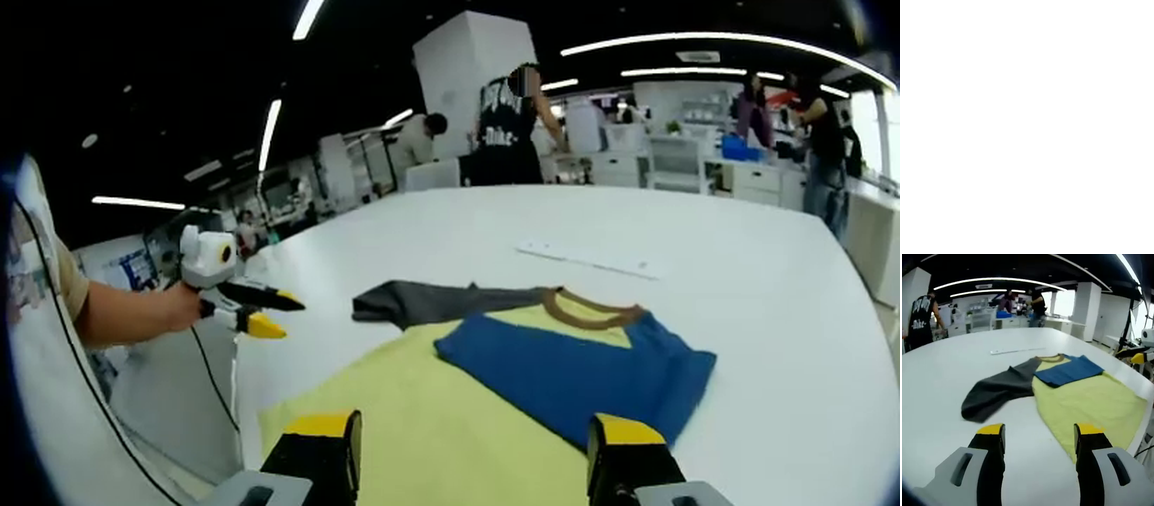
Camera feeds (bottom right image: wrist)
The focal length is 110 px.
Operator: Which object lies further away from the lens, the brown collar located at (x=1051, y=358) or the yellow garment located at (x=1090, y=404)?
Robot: The brown collar sits farther back.
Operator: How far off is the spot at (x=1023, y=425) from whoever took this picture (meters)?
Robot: Roughly 0.206 meters from the viewpoint.
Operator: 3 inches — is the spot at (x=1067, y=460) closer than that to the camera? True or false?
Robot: False.
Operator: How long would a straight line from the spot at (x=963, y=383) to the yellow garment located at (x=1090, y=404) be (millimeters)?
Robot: Around 364 millimeters.
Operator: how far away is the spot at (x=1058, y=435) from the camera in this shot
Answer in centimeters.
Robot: That's 18.5 centimeters.
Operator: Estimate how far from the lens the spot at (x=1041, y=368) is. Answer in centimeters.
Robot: Its depth is about 38.2 centimeters.
